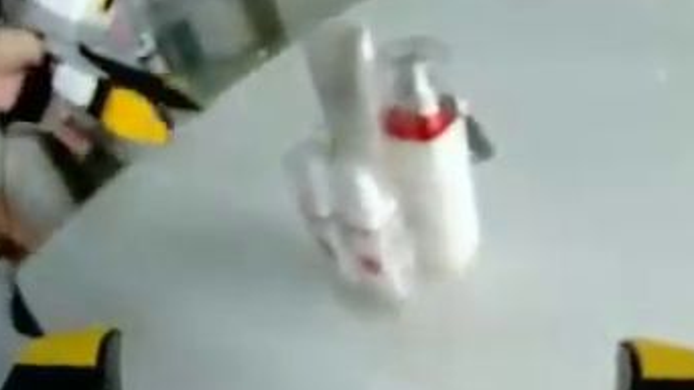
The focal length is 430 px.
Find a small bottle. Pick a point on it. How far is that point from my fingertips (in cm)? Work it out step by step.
Where the fingertips would meet: pixel (406, 318), depth: about 12.8 cm
Small bottle: pixel (374, 234), depth: about 24.6 cm
Forward = object depth - fingertip depth = 24.6 - 12.8 = 11.8 cm
Right of the fingertips: about -0.9 cm
Down from the fingertips: about -0.2 cm
Straight-line distance = sqrt(forward^2 + right^2 + down^2) = sqrt(11.8^2 + (-0.9)^2 + (-0.2)^2) = 11.8 cm
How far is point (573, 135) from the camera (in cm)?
39.8
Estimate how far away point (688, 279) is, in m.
0.224
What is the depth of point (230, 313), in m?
0.314
